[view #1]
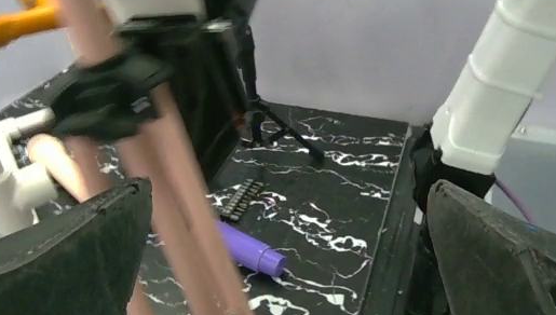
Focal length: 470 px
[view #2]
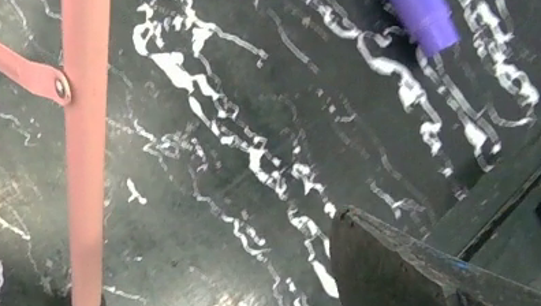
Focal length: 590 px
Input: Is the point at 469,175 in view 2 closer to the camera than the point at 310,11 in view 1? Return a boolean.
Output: True
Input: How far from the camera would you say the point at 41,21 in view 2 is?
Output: Approximately 32.4cm.
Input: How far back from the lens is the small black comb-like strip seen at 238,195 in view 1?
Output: Approximately 62.0cm.
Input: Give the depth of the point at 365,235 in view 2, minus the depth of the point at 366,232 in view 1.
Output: -42.9cm.
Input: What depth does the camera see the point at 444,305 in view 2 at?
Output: Approximately 9.6cm.
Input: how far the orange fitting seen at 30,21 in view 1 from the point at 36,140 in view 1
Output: Approximately 36.9cm.
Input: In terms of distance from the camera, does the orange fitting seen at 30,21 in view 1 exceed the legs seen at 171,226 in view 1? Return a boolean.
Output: True
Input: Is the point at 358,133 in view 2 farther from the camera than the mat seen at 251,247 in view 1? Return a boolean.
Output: False
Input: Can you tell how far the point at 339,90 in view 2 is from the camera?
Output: Approximately 41.7cm.
